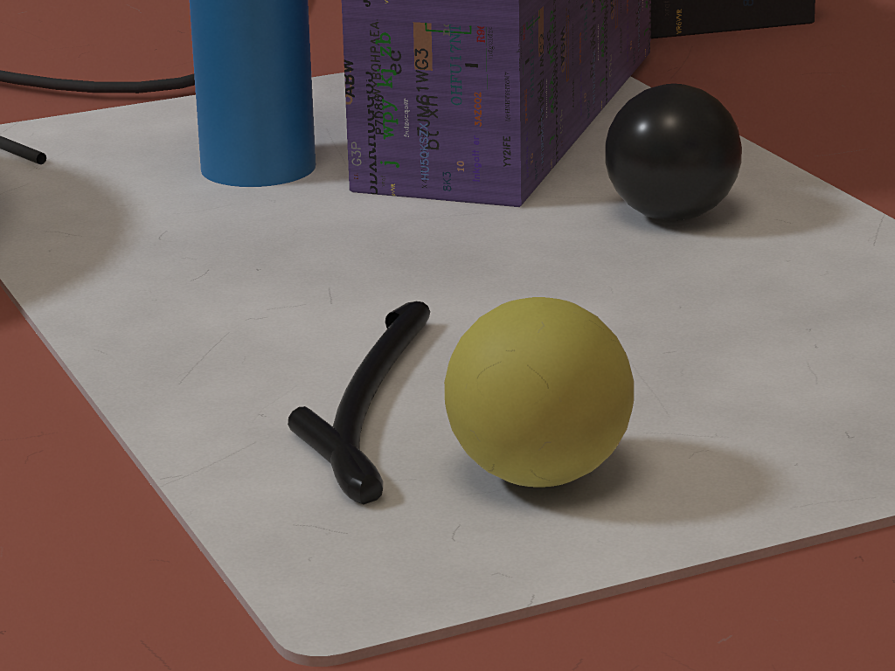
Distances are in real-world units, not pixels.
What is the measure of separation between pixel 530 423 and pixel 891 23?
42.7cm

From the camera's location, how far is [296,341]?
2.017ft

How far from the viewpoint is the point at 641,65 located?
84.3 centimetres

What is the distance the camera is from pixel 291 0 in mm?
709

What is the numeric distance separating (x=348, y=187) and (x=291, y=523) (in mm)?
221

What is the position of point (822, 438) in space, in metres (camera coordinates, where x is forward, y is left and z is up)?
(0.555, -0.088, -0.024)

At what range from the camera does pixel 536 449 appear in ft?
1.684

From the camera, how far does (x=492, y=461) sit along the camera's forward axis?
520 mm

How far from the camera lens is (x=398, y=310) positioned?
2.015 feet

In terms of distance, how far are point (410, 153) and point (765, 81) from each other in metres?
0.171

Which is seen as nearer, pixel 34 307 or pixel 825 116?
pixel 34 307

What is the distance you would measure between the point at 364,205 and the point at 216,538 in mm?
212

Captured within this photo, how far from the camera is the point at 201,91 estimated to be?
0.722 meters

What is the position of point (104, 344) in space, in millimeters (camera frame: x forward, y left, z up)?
(616, 90, -2)

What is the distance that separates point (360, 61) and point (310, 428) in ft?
0.594

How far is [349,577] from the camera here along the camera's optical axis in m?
0.498

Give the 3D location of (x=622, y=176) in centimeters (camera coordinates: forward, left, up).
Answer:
(67.6, -5.0, 4.6)

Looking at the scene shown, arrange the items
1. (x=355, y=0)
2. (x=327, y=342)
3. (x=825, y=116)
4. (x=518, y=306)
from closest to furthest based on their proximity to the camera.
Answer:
(x=518, y=306)
(x=327, y=342)
(x=355, y=0)
(x=825, y=116)

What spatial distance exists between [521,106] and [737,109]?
0.128 meters

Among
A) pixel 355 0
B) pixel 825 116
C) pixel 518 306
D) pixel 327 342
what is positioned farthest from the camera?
pixel 825 116

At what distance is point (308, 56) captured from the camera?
72.5 cm

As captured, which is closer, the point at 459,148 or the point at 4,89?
the point at 459,148

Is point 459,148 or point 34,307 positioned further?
point 459,148
